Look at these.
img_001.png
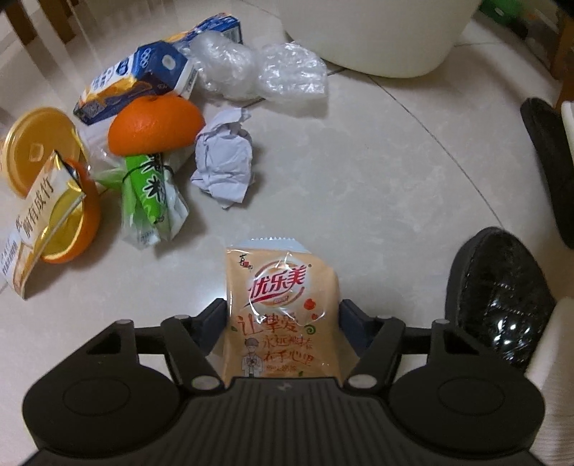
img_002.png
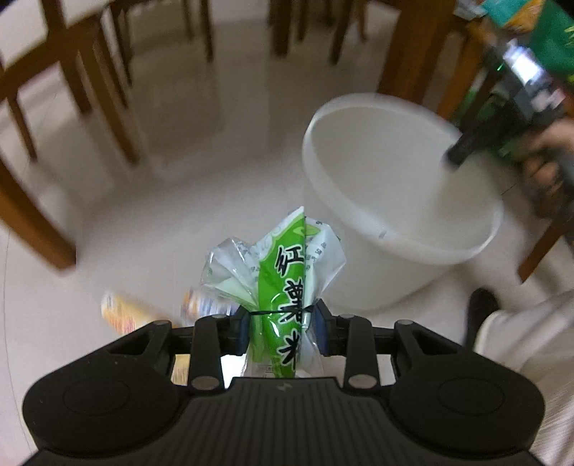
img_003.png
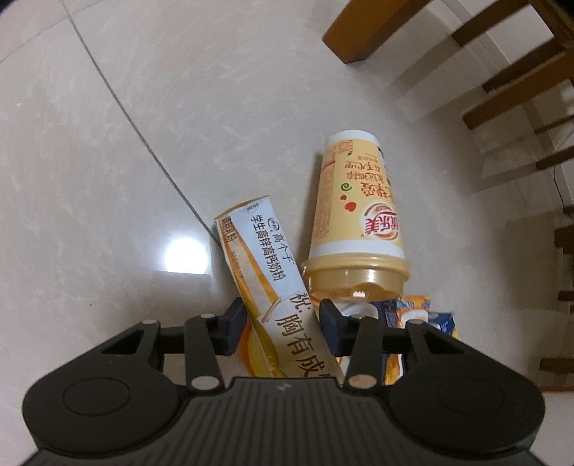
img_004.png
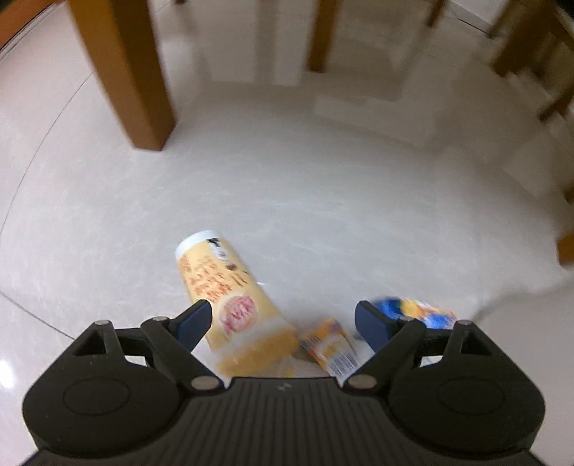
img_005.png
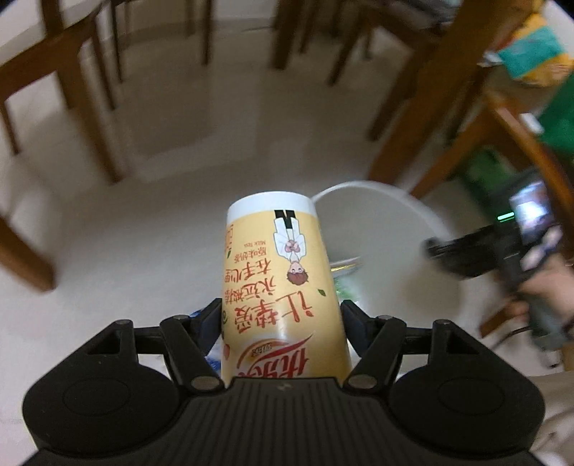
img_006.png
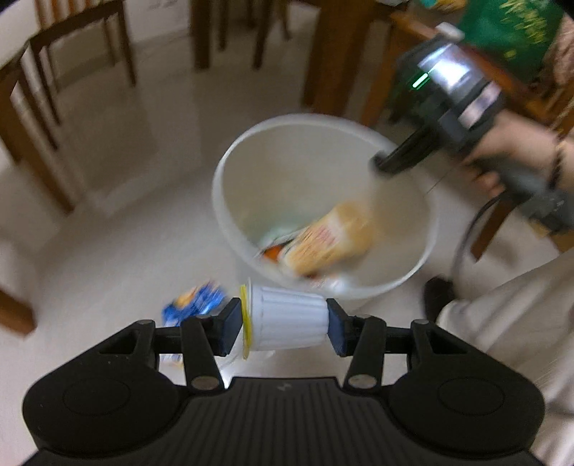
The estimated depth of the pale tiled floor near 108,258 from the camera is 46.2 centimetres.
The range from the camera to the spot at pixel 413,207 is 30.8 centimetres.
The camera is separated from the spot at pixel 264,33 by 77.9 centimetres.
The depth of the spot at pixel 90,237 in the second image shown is 48.0 centimetres.
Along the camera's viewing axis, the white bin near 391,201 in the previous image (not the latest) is 33.2 centimetres out.
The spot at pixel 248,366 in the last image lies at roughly 40.6 centimetres from the camera.
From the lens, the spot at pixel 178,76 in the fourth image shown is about 36.0 centimetres away.
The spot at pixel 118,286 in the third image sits 16.8 centimetres from the camera.
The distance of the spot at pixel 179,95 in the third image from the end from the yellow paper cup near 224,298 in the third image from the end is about 34.0 centimetres.
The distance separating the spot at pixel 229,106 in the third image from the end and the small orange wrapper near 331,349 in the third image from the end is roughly 34.9 centimetres.
